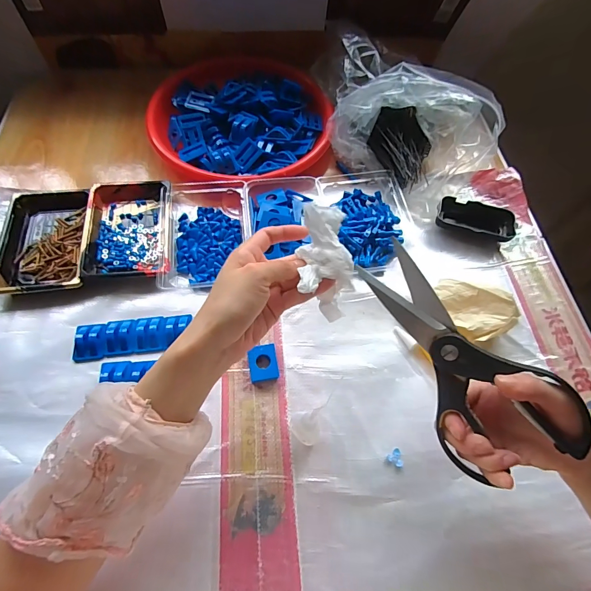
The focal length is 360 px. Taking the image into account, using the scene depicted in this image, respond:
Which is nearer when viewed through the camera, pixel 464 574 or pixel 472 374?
pixel 472 374

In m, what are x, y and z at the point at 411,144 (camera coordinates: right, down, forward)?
(0.183, -0.239, 0.568)

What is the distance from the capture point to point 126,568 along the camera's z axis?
32.6 cm

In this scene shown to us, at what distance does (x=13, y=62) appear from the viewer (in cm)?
104.1

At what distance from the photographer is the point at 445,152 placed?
0.56 m

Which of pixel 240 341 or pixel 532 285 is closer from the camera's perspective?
pixel 240 341

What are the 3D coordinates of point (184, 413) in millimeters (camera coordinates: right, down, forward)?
(-89, 94, 286)

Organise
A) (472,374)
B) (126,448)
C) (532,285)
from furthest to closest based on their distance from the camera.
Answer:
(532,285)
(472,374)
(126,448)

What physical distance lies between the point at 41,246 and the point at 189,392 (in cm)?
36.1

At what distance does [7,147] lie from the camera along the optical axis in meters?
0.58

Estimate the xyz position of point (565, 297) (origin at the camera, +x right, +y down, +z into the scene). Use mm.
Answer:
(368, 3, 491)

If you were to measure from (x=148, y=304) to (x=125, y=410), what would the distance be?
22.4 cm

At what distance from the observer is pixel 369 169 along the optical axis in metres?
0.57

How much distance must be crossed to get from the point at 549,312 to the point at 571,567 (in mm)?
284

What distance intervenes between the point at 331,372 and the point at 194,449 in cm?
19.2

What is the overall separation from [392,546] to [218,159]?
20.90 inches

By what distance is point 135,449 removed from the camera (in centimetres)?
25.1

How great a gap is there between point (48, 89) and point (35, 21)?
10.3cm

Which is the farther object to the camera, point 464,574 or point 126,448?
point 464,574

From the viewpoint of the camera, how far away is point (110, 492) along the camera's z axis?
0.816 feet

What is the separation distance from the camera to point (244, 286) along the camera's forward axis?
0.931 feet

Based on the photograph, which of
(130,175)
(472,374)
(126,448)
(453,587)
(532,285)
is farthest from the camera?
(130,175)

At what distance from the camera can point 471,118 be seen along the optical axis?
0.54m
